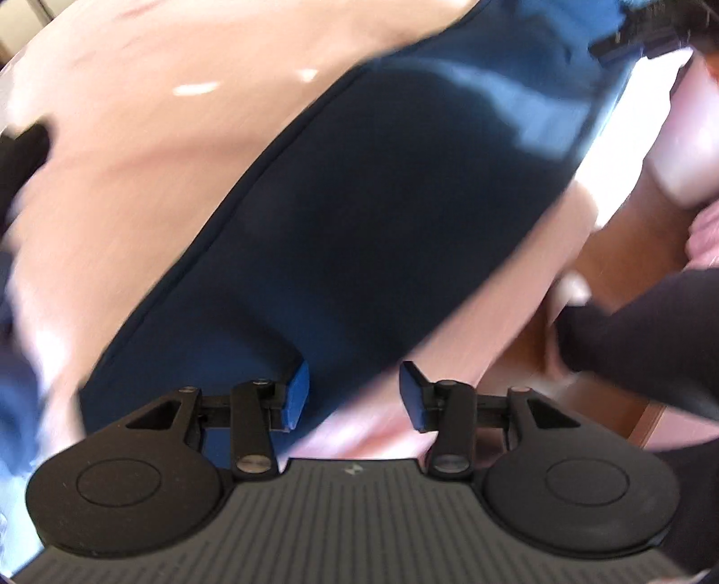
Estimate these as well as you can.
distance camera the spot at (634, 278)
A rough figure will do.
about 809 mm
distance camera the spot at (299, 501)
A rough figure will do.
about 54 mm
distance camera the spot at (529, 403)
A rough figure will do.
about 85 mm
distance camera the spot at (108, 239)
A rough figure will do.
about 227 mm
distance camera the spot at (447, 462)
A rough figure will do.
about 65 mm
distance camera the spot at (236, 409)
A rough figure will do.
about 86 mm
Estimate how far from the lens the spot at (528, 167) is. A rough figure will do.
about 217 mm
